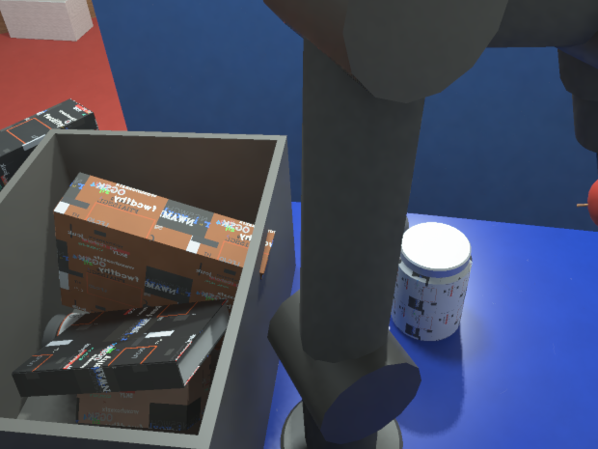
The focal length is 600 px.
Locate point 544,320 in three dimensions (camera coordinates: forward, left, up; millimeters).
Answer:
(764, -315, -122)

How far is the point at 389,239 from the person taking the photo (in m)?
0.399

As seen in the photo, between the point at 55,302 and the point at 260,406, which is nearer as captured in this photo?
the point at 260,406

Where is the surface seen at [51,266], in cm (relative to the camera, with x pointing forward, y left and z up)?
(74.9, 31.0, -5.2)

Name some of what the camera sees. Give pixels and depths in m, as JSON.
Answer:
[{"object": "book", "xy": [126, 350], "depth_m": 0.542}, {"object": "box", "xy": [145, 249], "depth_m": 0.585}, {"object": "jar", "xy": [431, 281], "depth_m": 0.674}]

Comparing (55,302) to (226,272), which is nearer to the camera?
(226,272)

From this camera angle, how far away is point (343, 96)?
328mm

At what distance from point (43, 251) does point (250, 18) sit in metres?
0.614

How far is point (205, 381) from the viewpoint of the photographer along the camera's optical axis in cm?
64.9

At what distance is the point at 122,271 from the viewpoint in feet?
2.027

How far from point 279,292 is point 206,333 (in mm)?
164

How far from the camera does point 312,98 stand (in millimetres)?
346

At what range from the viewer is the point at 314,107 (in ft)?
1.139

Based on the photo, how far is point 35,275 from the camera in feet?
2.341

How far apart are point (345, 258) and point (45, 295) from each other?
1.596 feet

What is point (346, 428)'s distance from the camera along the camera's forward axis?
1.628 ft

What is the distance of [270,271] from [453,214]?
0.779 meters
